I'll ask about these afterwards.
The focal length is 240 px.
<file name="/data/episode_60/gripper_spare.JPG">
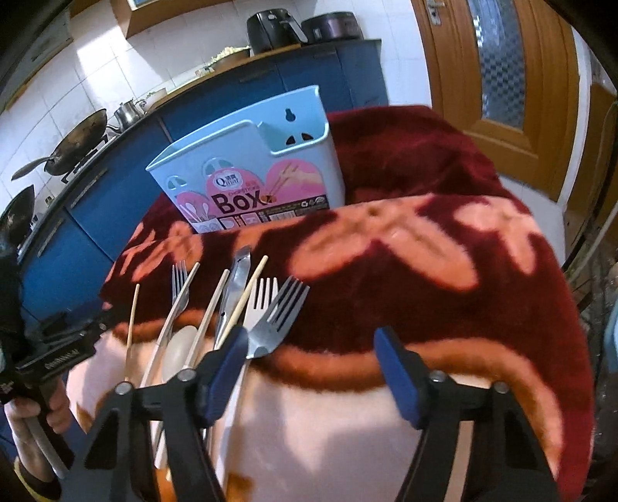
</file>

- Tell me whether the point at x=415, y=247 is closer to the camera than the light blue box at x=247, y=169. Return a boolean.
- True
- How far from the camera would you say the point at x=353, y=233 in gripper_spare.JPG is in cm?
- Roughly 18.6 cm.
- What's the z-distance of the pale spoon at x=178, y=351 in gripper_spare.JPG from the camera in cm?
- Roughly 16.3 cm.
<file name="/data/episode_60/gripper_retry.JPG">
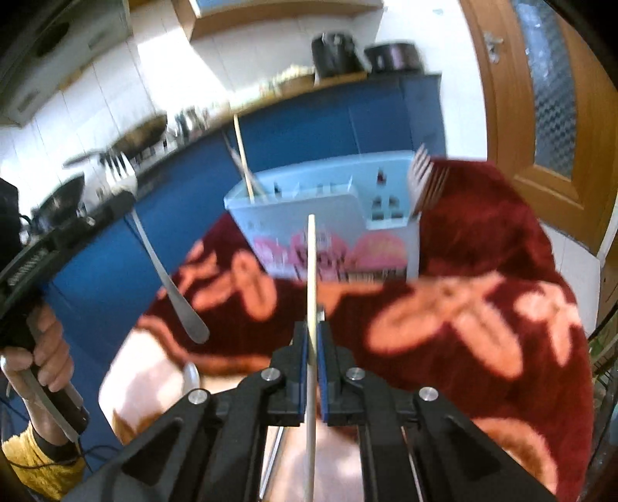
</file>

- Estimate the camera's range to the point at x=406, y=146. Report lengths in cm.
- Roughly 100.0 cm.
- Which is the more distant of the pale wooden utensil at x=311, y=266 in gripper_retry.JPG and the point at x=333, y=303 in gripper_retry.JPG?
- The point at x=333, y=303 in gripper_retry.JPG.
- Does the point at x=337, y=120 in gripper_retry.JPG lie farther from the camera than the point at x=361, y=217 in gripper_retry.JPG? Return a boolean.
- True
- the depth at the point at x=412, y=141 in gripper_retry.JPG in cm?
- Roughly 100.2 cm.
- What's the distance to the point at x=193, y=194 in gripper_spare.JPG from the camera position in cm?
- Roughly 21.3 cm.
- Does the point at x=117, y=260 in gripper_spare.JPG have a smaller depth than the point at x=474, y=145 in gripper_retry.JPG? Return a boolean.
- True
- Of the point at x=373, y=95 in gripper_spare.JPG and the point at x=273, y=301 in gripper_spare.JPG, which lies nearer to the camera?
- The point at x=273, y=301 in gripper_spare.JPG.
